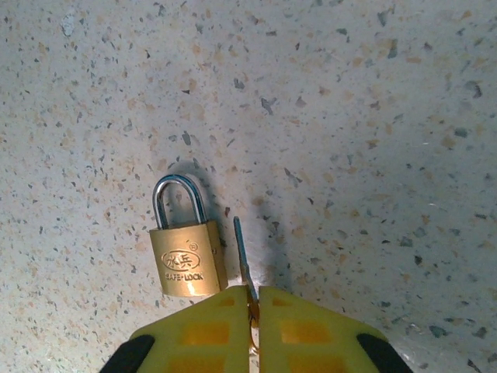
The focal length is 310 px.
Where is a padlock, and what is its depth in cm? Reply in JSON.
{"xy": [187, 249], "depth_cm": 10.1}
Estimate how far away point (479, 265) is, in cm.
7.8
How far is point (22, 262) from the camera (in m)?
0.158
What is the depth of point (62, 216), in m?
0.140
